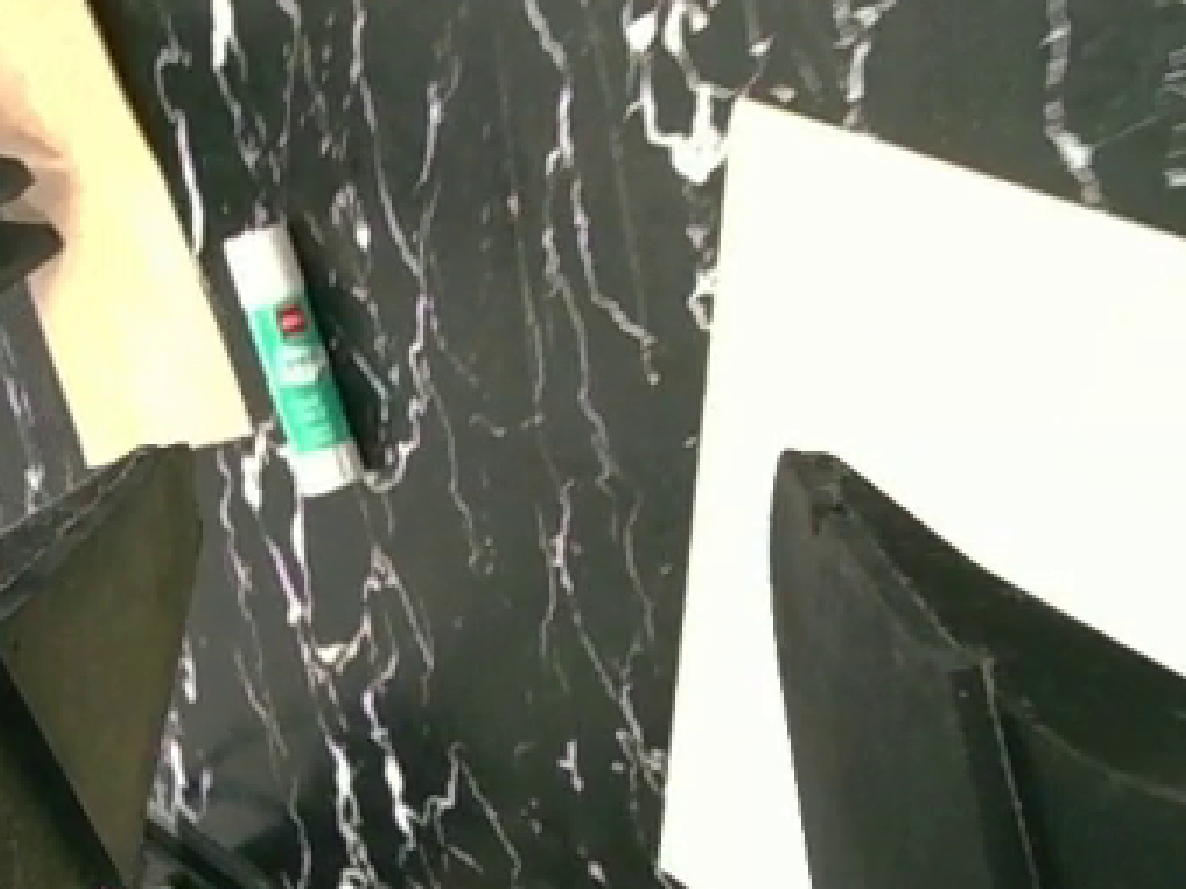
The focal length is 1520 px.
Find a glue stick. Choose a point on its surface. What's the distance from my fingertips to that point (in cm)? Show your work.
Where the fingertips would meet: at (471, 479), depth ≈ 14.9 cm
Glue stick: at (267, 267), depth ≈ 45.9 cm
Forward = object depth − fingertip depth = 45.9 − 14.9 = 31.0 cm
Right of the fingertips ≈ -7.8 cm
Down from the fingertips ≈ -2.7 cm
Distance = √(forward² + right² + down²) = √(31.0² + (-7.8)² + (-2.7)²) = 32.1 cm
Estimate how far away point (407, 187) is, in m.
0.421
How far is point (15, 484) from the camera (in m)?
0.698
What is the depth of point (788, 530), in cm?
13.2
